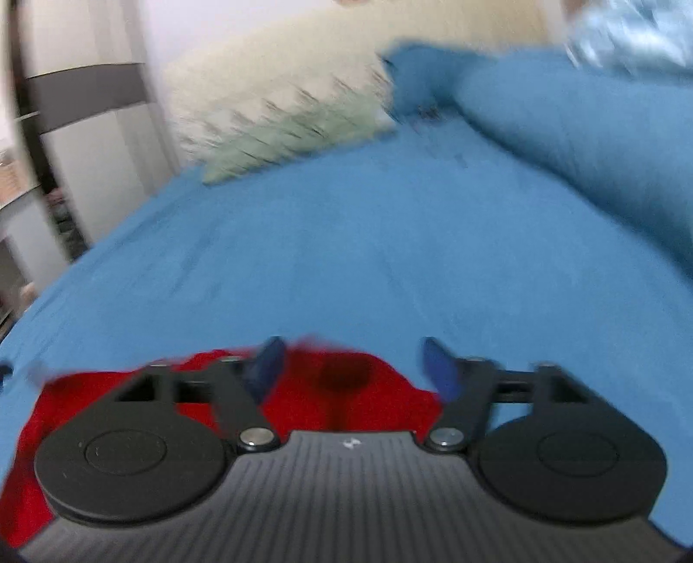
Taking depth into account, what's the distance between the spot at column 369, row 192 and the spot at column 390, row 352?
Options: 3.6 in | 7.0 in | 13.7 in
13.7 in
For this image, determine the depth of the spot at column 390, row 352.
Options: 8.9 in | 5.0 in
8.9 in
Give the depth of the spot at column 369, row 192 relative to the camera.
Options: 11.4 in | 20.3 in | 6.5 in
20.3 in
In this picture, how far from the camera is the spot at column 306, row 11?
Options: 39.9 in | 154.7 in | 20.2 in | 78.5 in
39.9 in
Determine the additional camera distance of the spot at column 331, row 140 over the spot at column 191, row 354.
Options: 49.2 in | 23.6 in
23.6 in
